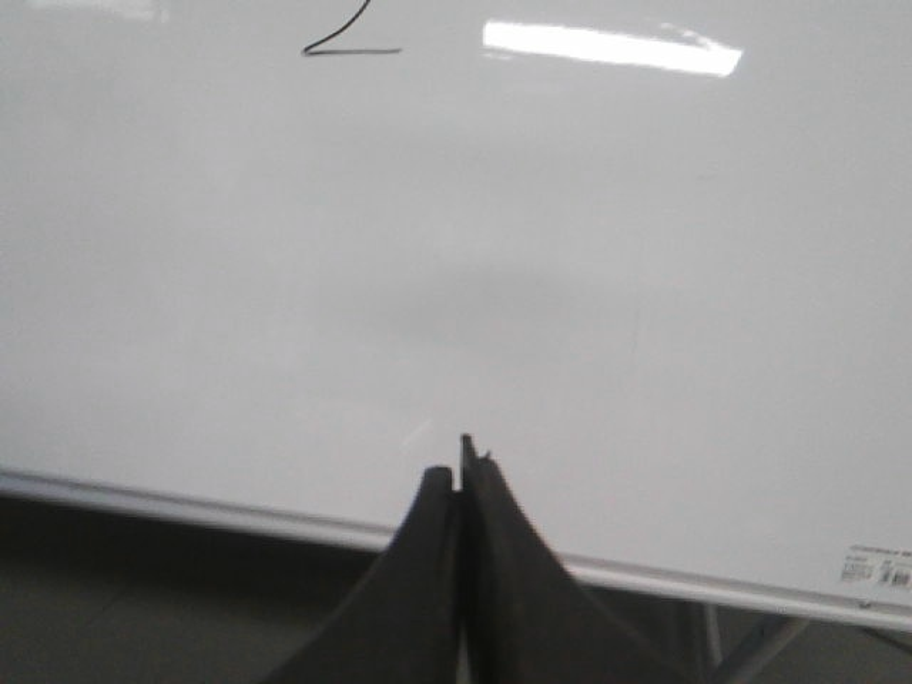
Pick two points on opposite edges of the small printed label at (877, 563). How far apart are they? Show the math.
Actual size ≈ 2.5 cm
Endpoints: (875, 584), (880, 547)
Apparent size = √((880 − 875)² + (584 − 547)²) = 37 px
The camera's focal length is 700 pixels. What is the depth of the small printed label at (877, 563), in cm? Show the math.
Distance = focal length × actual size ÷ apparent size = 700 × 2.5 ÷ 37 = 47.3 cm
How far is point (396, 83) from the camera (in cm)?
38.3
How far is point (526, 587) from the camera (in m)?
0.076
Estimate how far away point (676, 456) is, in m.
0.431
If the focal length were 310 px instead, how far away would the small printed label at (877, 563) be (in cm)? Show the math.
Distance = focal length × actual size ÷ apparent size = 310 × 2.5 ÷ 37 = 20.9 cm
